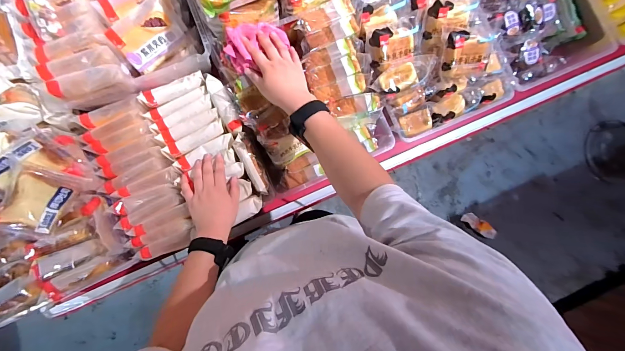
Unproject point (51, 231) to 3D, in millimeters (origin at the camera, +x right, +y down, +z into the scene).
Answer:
(-462, 99, 518)

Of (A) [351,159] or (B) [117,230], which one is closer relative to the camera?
(A) [351,159]

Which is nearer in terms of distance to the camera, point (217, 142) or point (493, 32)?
point (217, 142)

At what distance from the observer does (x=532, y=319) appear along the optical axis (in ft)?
0.626

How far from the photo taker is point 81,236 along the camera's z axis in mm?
550

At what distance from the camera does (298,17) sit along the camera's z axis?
0.558 meters

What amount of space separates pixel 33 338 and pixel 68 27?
1371mm

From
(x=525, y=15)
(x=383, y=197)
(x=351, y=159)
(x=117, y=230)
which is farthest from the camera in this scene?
(x=525, y=15)

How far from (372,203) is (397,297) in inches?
5.88

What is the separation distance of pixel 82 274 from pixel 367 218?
0.527m

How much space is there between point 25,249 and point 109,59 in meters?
0.382

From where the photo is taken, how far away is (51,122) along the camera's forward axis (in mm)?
550

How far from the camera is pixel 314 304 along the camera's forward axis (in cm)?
27.2

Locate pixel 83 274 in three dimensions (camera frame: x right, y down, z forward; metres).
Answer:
(-0.417, 0.181, 0.534)

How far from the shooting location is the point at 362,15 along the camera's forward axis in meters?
0.582

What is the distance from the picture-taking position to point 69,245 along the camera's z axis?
1.797ft

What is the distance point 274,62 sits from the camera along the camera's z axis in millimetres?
512

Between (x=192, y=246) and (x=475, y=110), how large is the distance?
669 millimetres

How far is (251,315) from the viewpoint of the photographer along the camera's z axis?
0.944 feet

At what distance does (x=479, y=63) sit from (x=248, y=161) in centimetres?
49.5

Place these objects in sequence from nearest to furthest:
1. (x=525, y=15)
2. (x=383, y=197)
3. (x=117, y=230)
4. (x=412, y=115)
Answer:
(x=383, y=197)
(x=117, y=230)
(x=412, y=115)
(x=525, y=15)

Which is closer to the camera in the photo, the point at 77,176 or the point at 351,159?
the point at 351,159

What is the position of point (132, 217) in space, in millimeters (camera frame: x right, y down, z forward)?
(-344, 80, 560)
